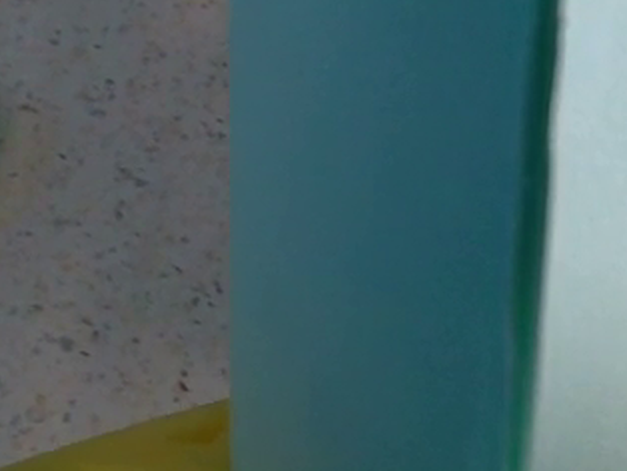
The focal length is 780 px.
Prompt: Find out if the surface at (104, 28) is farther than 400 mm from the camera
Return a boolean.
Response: False

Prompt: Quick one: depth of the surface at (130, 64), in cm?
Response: 25.1

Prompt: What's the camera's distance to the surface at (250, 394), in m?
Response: 0.069

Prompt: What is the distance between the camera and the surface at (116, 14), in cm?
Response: 25.1

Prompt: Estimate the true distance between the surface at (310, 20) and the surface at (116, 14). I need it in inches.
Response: 8.3

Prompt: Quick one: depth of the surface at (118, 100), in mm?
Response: 252

